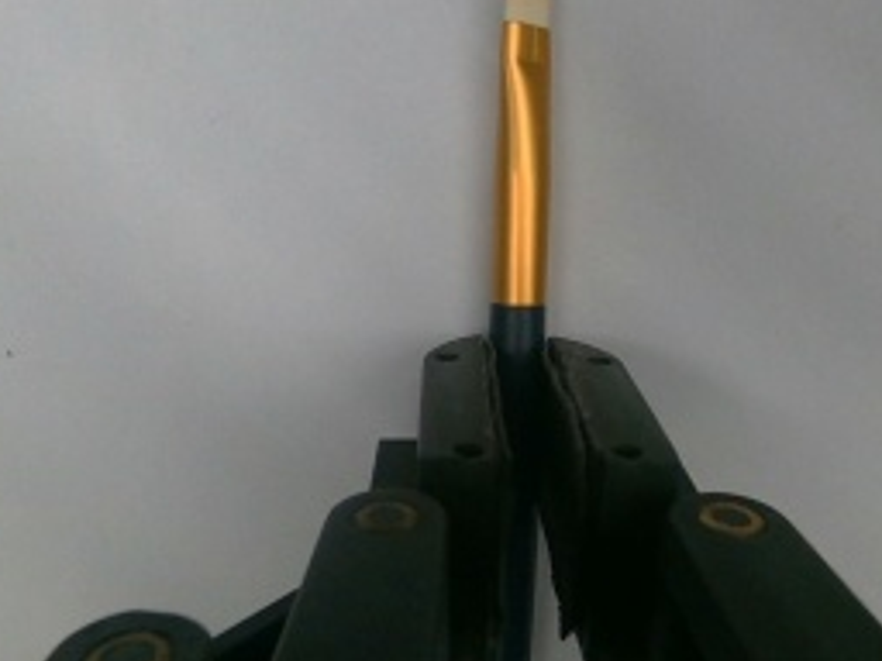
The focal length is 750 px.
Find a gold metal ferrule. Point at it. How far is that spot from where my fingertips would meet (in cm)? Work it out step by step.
Where the fingertips would meet: pixel (516, 429), depth ≈ 11.2 cm
Gold metal ferrule: pixel (521, 187), depth ≈ 9.8 cm
Forward = object depth - fingertip depth = 9.8 - 11.2 = -1.4 cm
Right of the fingertips ≈ 0.0 cm
Down from the fingertips ≈ -3.2 cm
Distance = sqrt(forward^2 + right^2 + down^2) = sqrt((-1.4)^2 + 0.0^2 + (-3.2)^2) = 3.5 cm
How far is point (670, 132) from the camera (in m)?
0.103
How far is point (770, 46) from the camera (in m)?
0.100
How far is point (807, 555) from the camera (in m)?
0.064
